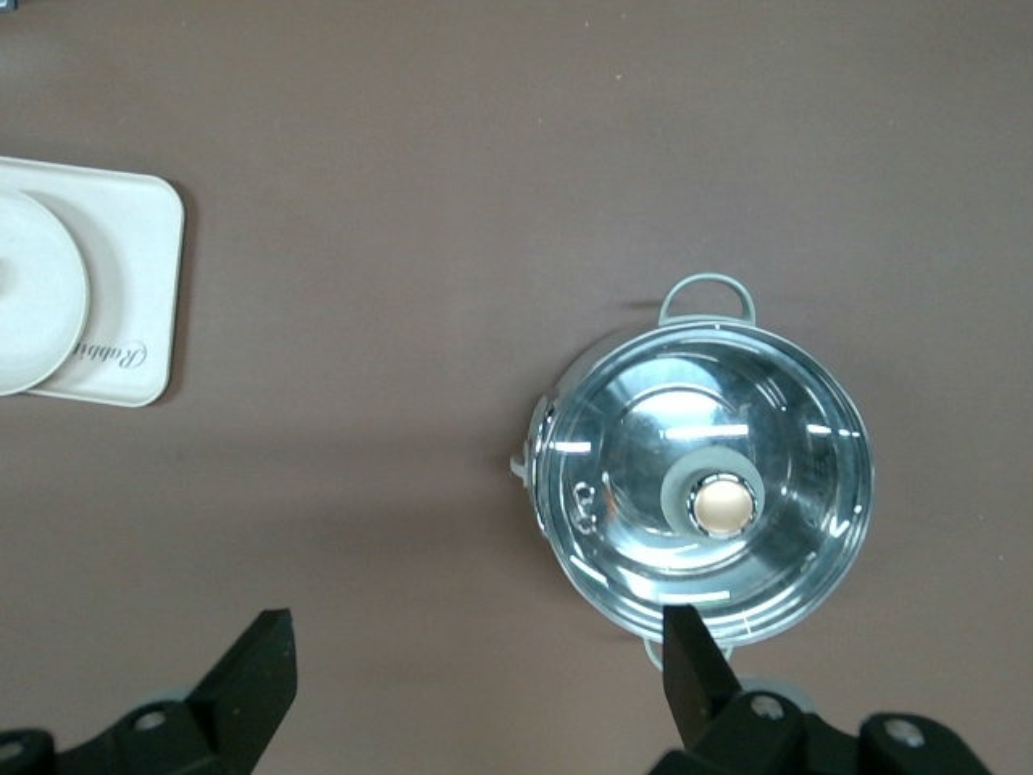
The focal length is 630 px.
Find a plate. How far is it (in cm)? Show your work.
Location: (44, 283)
Opposite edges: (44, 207), (44, 378)
Apparent span = 378 - 207 = 171 px
Actual span ≈ 16.5 cm
Distance from the camera = focal length · actual span / apparent span = 630 · 16.5 / 171 = 60.8 cm
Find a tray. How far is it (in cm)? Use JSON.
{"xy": [123, 217], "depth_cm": 59.6}
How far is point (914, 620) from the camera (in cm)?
59.4
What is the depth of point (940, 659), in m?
0.595
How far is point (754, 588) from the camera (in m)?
0.500
